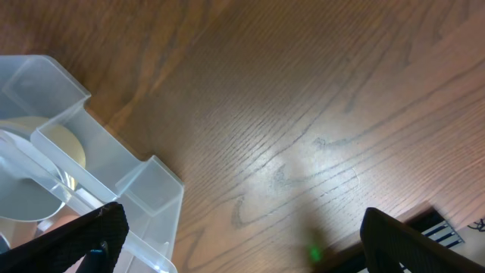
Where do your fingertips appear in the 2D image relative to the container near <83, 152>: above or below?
below

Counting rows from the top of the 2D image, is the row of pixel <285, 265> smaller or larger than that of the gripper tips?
larger

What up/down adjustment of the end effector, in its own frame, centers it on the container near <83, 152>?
8.1 centimeters down

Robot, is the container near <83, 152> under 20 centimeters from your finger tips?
no

